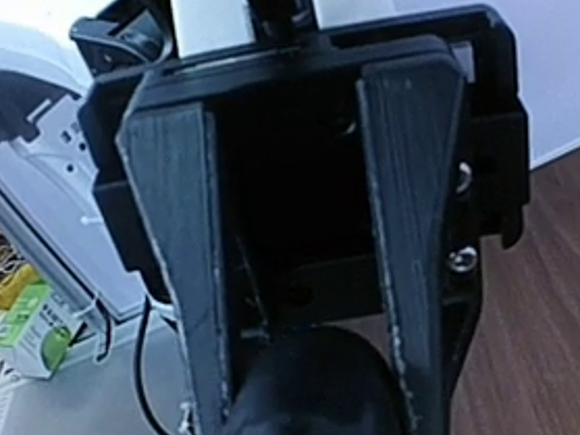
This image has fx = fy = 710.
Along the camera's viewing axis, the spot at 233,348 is 112 millimetres out.
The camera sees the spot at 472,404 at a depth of 538 millimetres.
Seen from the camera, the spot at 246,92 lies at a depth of 140 millimetres.
